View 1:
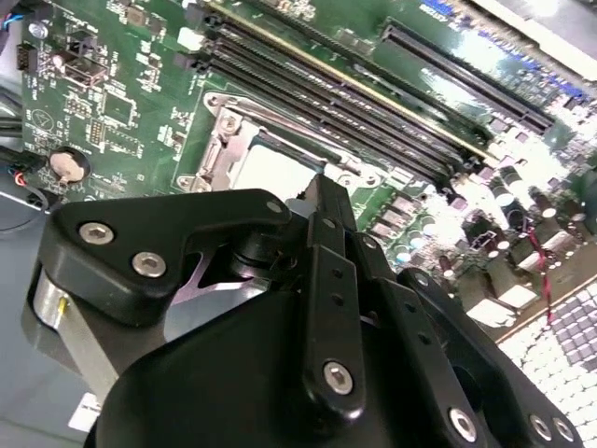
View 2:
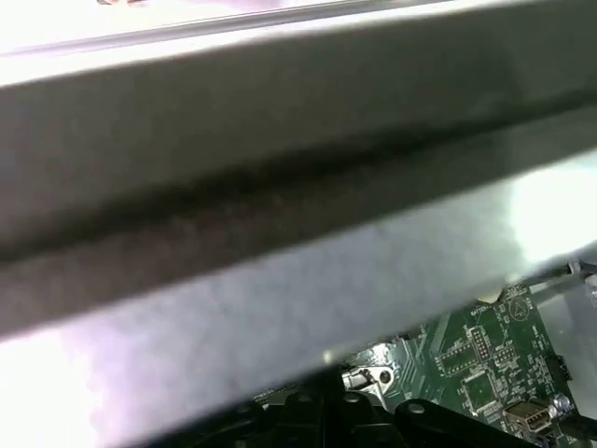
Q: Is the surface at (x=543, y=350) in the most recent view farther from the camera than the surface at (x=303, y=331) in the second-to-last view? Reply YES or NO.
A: YES.
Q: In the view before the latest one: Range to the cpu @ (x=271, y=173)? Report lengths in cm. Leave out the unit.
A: 20.4
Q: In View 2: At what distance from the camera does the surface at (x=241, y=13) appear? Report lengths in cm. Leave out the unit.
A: 21.6
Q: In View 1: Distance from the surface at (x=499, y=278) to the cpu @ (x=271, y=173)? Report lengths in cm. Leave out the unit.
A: 14.9
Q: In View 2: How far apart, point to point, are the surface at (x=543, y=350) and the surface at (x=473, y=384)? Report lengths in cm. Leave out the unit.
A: 4.7
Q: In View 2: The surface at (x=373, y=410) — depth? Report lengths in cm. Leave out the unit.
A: 10.6
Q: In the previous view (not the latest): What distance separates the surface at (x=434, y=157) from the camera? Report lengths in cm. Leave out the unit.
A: 19.1
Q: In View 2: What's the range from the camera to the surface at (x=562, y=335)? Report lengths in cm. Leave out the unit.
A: 21.6
